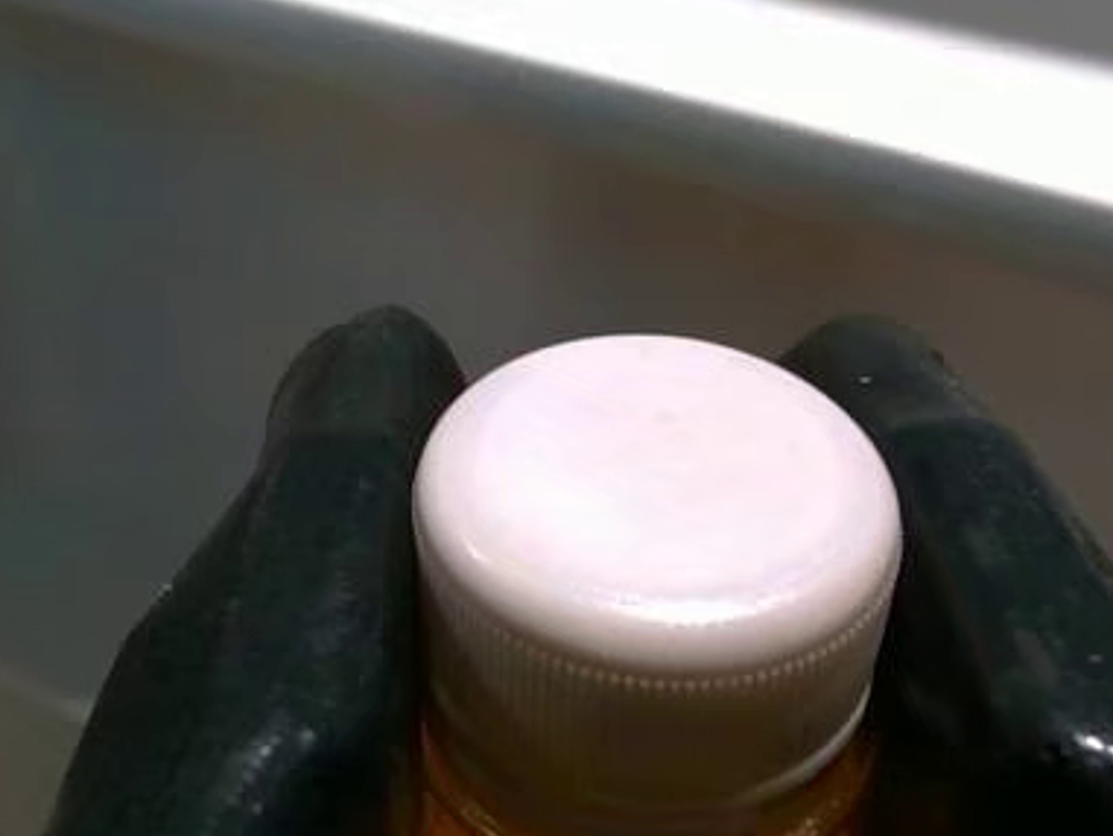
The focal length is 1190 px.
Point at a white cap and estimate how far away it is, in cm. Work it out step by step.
Position in the image: (655, 501)
Endpoints: (427, 596), (892, 596)
Size in the image = 892 − 427 = 465 px
Physical size ≈ 2.5 cm
Distance from the camera = focal length × physical size ÷ size in the image = 1190 × 2.5 ÷ 465 = 6.4 cm
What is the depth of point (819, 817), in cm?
6.8
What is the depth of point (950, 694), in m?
0.061
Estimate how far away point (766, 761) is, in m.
0.063
